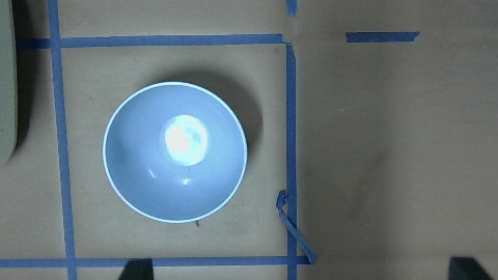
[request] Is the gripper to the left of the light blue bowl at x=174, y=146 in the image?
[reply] Nope.
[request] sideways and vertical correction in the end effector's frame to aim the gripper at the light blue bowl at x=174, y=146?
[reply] Left: 10.8 centimetres and down: 3.7 centimetres.
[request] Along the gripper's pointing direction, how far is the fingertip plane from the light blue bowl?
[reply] ~33.8 centimetres.
